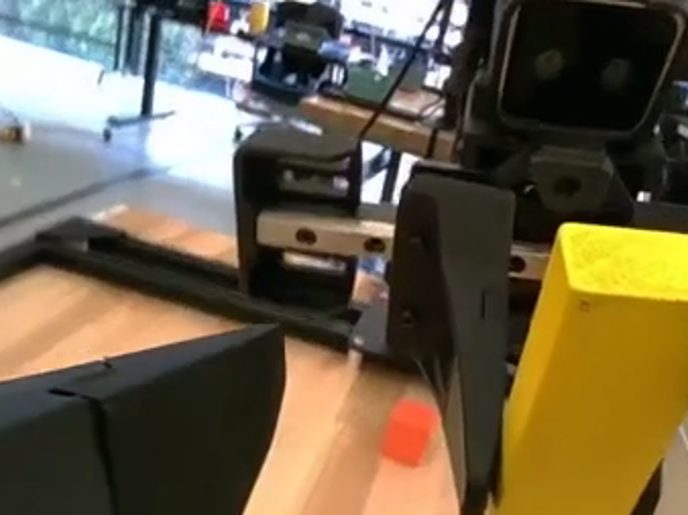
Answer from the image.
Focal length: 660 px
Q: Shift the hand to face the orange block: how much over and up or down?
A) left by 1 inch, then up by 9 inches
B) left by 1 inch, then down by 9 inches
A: B) left by 1 inch, then down by 9 inches
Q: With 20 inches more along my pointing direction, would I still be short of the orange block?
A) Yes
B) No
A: B) No
